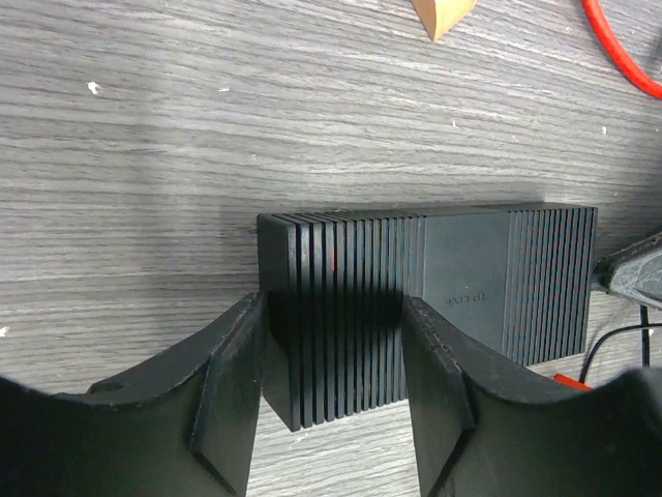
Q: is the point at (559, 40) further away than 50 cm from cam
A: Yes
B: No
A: B
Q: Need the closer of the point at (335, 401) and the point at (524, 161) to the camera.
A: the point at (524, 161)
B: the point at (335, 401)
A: B
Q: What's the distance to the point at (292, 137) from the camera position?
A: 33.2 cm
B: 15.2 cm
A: B
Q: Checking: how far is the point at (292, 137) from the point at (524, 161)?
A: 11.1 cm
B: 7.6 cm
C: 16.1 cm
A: A
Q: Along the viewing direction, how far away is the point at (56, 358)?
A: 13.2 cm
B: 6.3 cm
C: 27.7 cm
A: A
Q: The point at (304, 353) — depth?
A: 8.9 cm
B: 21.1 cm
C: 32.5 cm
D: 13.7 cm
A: D
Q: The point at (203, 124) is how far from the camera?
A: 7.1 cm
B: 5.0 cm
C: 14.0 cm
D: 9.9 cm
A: C
